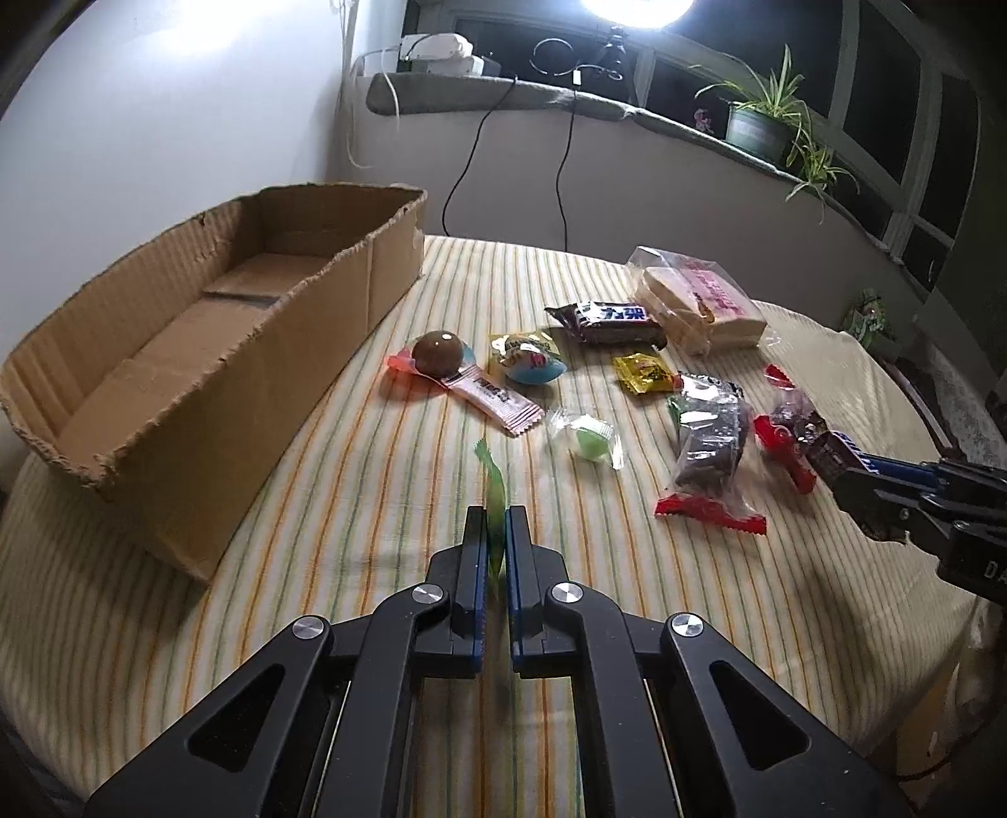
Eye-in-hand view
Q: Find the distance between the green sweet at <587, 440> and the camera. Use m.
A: 0.16 m
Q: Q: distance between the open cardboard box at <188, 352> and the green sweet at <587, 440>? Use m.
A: 0.22 m
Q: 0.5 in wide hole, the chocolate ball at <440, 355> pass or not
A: no
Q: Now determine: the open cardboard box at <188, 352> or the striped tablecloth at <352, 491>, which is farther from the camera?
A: the open cardboard box
